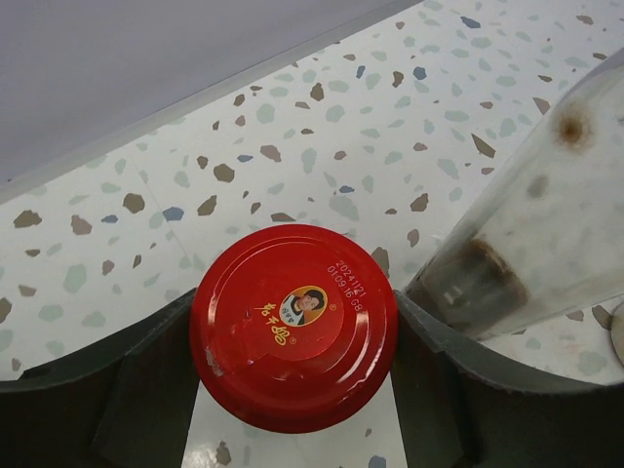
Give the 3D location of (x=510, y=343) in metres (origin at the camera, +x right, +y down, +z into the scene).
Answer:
(0.127, 0.071, 0.250)

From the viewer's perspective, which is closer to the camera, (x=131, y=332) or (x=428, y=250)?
(x=131, y=332)

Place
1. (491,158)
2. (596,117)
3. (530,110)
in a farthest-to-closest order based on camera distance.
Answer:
(530,110) → (491,158) → (596,117)

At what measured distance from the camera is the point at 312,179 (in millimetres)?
296

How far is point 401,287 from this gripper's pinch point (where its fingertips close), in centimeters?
13.2

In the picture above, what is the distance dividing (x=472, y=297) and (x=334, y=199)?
0.139m

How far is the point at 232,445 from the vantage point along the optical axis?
0.730 ft

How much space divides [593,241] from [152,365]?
4.79 inches

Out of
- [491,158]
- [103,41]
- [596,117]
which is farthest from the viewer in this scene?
[491,158]

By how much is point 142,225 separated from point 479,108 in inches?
11.48

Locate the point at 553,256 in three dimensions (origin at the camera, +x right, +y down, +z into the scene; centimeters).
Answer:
(7.4, 0.6, 11.9)

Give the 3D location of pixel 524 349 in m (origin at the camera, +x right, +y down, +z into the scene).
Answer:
(0.135, 0.074, 0.248)

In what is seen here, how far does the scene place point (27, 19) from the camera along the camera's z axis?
0.774 ft

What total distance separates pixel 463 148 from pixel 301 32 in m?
0.190

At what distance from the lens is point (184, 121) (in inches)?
12.53

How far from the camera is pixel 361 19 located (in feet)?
1.238

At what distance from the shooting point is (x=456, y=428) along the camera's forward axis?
0.250ft

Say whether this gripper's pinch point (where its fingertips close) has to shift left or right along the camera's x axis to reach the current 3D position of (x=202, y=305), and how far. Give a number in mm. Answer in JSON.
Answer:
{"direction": "left", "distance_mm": 28}

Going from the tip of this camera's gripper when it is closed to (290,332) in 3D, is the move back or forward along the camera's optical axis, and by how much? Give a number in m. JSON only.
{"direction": "back", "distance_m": 0.035}

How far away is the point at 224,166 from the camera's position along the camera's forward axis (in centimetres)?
30.0

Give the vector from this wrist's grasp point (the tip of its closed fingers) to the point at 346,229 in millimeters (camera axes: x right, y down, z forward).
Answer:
(29, -30, 131)

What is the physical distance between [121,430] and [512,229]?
0.127 meters

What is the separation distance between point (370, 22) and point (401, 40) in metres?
0.040

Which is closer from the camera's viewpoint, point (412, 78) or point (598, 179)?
point (598, 179)

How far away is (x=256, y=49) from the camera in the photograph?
35.0 centimetres

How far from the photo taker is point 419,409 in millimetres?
102

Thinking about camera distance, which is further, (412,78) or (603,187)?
(412,78)
